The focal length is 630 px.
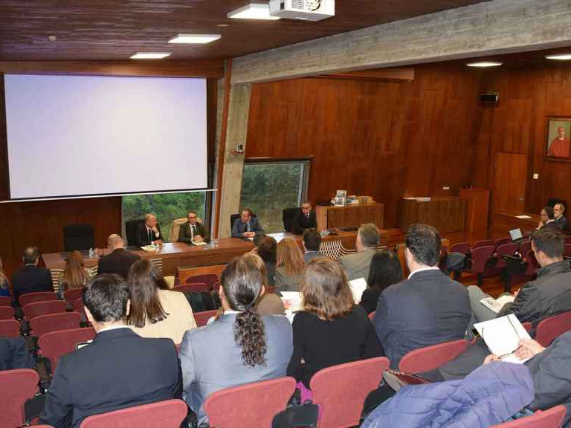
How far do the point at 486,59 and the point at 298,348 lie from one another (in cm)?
1151

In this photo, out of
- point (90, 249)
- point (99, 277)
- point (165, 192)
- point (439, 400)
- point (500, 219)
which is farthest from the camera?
point (500, 219)

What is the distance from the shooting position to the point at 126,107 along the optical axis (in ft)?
36.1

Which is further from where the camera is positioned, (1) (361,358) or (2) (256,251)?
(2) (256,251)

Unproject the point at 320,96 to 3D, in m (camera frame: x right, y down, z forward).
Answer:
(0.76, -2.54, 13.69)

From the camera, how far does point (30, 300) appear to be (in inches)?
272

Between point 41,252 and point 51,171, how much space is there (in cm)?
167

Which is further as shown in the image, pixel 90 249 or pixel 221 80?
pixel 221 80

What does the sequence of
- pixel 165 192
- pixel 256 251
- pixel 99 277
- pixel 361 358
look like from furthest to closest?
pixel 165 192 → pixel 256 251 → pixel 361 358 → pixel 99 277

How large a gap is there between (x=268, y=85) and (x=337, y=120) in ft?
6.16

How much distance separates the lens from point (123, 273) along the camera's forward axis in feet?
23.6

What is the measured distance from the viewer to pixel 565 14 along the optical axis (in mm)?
5365

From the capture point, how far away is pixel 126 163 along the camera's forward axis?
1114 centimetres

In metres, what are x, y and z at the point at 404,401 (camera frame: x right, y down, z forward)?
(0.42, 0.66, 2.24)

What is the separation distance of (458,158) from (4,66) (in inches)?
428

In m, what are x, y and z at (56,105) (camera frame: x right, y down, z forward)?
(-3.75, -1.79, 10.38)

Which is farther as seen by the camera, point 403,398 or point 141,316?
point 141,316

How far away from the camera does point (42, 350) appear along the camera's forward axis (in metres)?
4.89

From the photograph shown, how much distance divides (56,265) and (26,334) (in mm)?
2498

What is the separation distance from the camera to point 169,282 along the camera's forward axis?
8.14 meters

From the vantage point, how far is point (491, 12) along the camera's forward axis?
237 inches

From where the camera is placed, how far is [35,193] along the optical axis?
34.3 ft

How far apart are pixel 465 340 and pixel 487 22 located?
352cm
